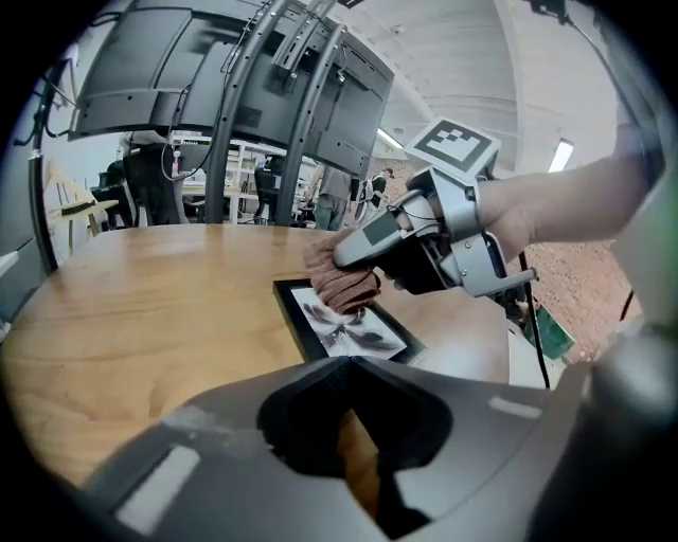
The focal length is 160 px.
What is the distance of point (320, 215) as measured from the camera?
5.639ft

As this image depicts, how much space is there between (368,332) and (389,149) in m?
4.837

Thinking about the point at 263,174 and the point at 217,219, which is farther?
the point at 263,174

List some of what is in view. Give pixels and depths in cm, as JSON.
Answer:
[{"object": "cloth", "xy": [341, 282], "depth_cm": 16.4}]

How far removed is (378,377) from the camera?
78 mm

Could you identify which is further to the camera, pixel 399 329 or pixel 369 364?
pixel 399 329

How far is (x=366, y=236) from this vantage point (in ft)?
0.465

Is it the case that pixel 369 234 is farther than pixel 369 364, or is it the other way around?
pixel 369 234

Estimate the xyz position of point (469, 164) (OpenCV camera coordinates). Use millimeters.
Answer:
(100, -88, 90)

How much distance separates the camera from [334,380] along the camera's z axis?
3.43 inches

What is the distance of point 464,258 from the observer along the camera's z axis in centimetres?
11.0

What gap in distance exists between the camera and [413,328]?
18.9 cm

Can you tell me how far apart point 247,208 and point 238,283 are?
11.589 ft

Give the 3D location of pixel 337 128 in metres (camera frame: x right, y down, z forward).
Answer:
(-0.018, -0.593, 0.503)

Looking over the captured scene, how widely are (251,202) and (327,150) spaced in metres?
3.112

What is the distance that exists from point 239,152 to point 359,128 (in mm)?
2470

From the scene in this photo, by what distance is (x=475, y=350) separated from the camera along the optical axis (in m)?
0.172

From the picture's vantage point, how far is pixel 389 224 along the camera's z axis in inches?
5.04
